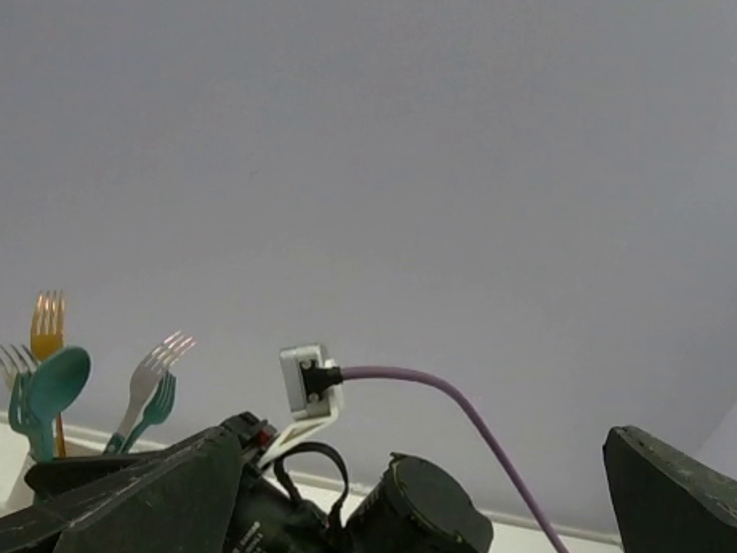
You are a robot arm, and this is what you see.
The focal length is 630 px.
tool tip to the spoon at pixel 58,380 along axis ... 13.1 cm
the spoon at pixel 58,380 L-R distance from jaws ... left 20.7 cm
